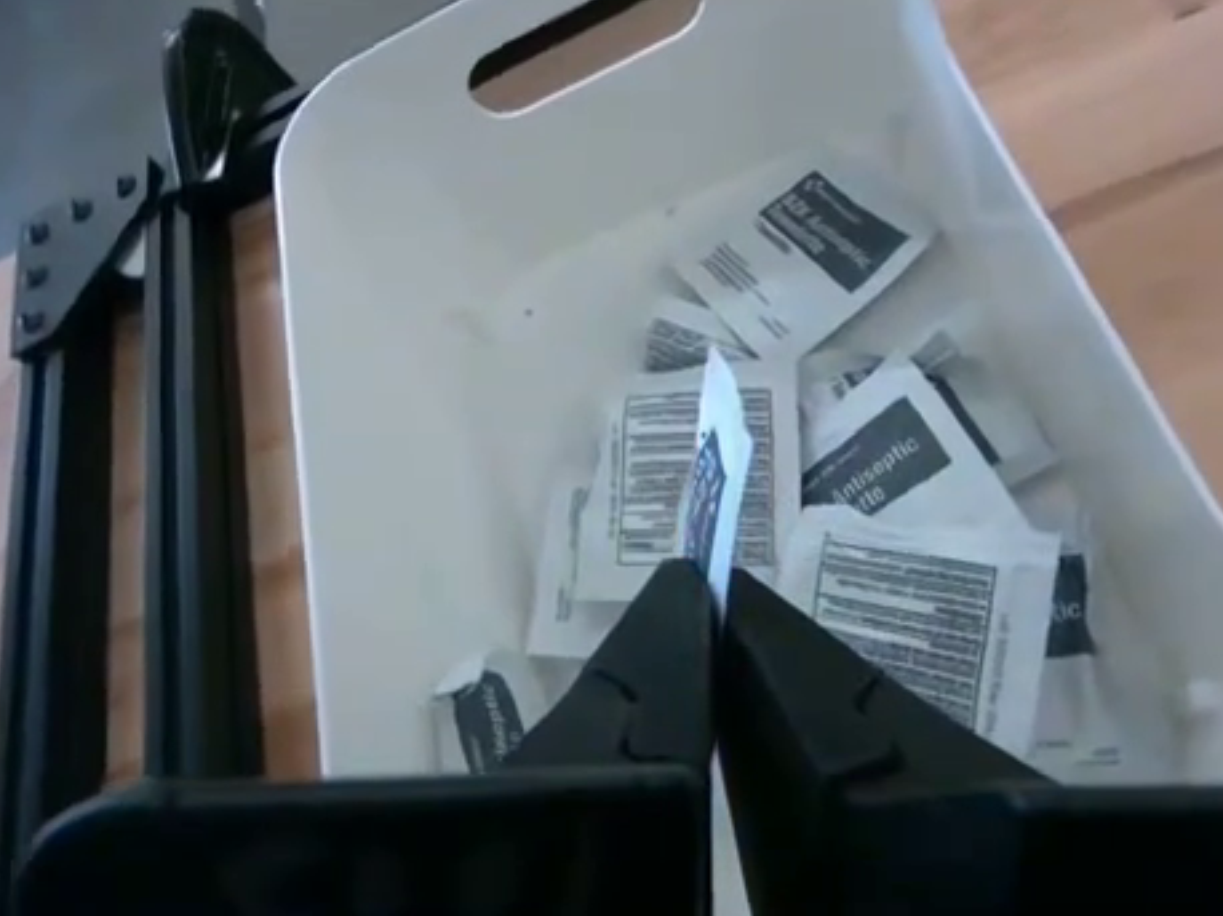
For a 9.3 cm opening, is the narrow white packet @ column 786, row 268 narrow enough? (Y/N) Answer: Y
